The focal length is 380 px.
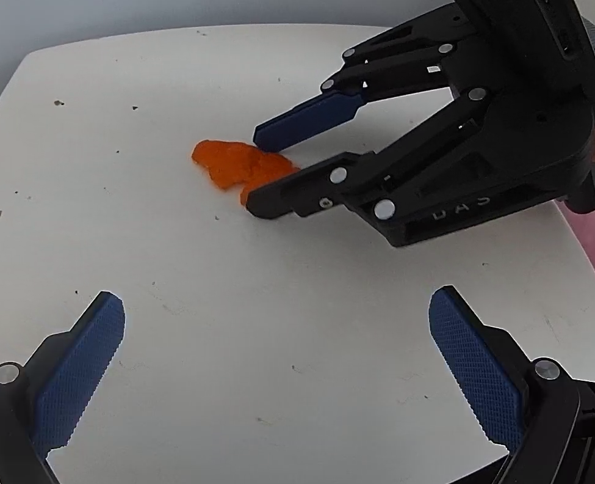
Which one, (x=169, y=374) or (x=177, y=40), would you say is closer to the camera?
(x=169, y=374)

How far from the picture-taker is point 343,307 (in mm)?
154

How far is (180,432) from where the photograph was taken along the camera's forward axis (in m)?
0.119

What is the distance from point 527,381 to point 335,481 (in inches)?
3.22

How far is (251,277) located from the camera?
0.514ft

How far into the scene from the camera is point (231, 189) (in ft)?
0.590

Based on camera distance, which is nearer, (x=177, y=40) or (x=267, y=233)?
(x=267, y=233)

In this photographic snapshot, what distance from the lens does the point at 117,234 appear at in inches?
6.23

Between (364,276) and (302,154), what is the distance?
0.077 m

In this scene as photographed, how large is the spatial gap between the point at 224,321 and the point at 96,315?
0.063 metres

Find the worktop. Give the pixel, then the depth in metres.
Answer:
(217, 401), 0.128 metres

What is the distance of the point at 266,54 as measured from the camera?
0.805 feet

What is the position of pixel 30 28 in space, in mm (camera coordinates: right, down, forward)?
(-224, -171, 217)

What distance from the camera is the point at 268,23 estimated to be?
0.923 feet

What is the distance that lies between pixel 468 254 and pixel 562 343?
7.2cm

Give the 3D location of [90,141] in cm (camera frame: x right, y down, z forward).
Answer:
(-11.8, -5.5, 18.6)

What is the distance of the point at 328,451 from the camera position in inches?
4.81
